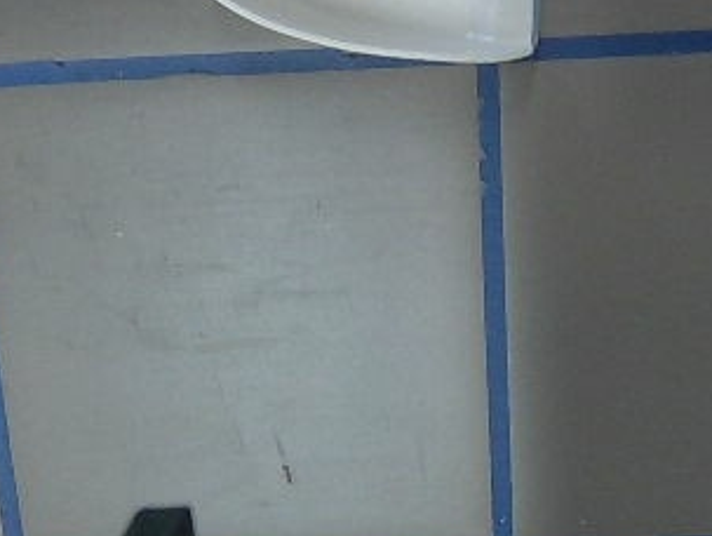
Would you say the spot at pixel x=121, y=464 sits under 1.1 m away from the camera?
Yes.
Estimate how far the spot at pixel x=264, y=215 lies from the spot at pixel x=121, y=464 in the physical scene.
0.135 m.
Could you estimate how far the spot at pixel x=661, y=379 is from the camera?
0.486 m.
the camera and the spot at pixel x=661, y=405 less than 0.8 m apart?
Yes.
